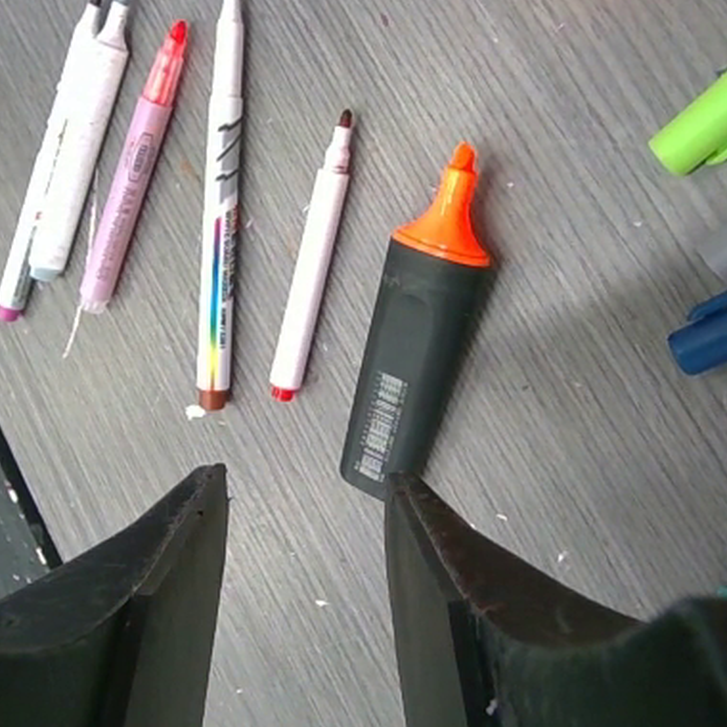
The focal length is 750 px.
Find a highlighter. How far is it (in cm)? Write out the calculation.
Location: (437, 266)
Opposite edges: (365, 490), (474, 151)
Size in the image = √((474 − 365)² + (490 − 151)²) = 356 px
Actual size ≈ 9.7 cm
Depth = focal length × actual size / size in the image = 750 × 9.7 / 356 = 20.4 cm
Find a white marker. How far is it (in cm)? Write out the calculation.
Location: (322, 219)
Opposite edges: (281, 401), (347, 112)
Size in the image = √((347 − 281)² + (401 − 112)²) = 296 px
Actual size ≈ 8.6 cm
Depth = focal length × actual size / size in the image = 750 × 8.6 / 296 = 21.8 cm
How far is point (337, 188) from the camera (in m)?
0.211
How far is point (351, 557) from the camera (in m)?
0.242
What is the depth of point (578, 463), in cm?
19.4
